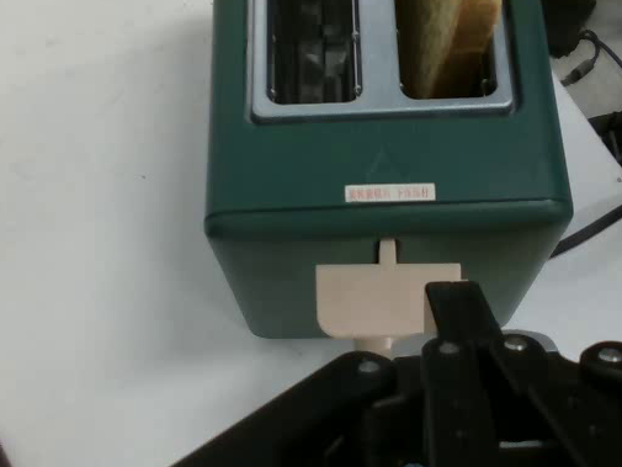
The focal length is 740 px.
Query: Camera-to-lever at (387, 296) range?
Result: 25.2 cm
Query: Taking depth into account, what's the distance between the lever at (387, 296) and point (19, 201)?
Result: 27.3 cm
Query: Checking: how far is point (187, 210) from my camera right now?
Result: 43.1 cm
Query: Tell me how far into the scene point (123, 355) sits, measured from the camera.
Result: 39.8 cm
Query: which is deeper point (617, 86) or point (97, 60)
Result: Point (617, 86)
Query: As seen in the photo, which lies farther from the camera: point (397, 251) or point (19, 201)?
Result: Point (19, 201)
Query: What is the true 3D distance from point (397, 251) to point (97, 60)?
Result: 29.2 cm
